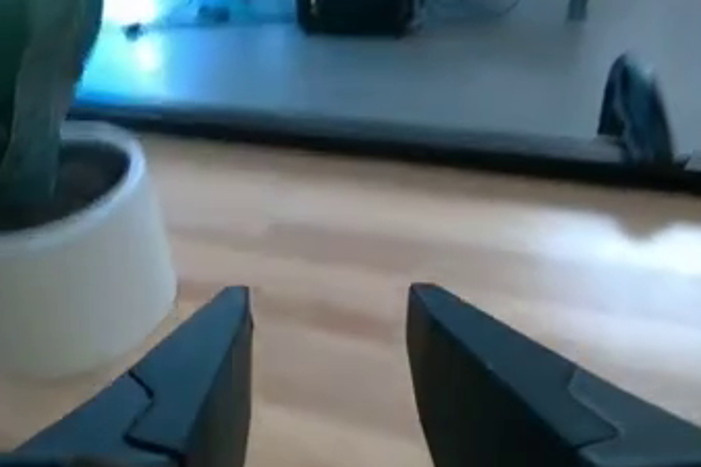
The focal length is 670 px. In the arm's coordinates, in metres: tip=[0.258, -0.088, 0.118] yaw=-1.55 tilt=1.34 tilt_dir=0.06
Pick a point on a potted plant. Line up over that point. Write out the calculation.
Potted plant: pixel (23, 177)
Where the gripper would land: below the image
Gap right in the image ≈ -0.121 m
Gap up in the image ≈ 0.148 m
Image right, in the arm's axes = (cos(yaw), sin(yaw)) = (cos(-1.55), sin(-1.55)) = (0.021, -1.000)
Image up, in the arm's axes = (-sin(yaw), cos(yaw)) = (1.000, 0.021)
Move = gap right * image right + gap up * image up = -0.121 * (0.021, -1.000) + 0.148 * (1.000, 0.021) = (0.145, 0.124) m
Goal = tip + move = (0.258, -0.088) + (0.145, 0.124) = (0.403, 0.036) m
Length of the move = sqrt(0.145^2 + 0.124^2) = 0.191 m
Already lined up (within 0.02 m)? 0.191 >= 0.02, so no
